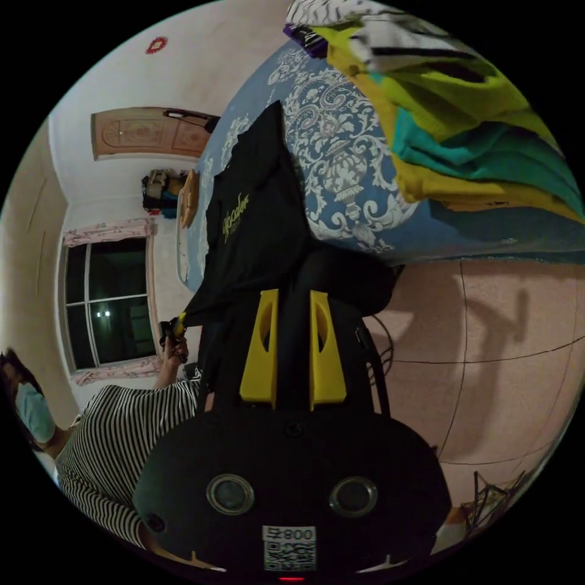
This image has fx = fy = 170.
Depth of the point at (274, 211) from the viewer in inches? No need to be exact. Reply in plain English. Around 13 inches.
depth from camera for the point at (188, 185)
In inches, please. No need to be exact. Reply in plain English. It's about 39 inches away.
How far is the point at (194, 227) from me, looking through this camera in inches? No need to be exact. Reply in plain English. It's roughly 42 inches from the lens.
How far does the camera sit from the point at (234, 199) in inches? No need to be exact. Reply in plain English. It's roughly 19 inches from the lens.
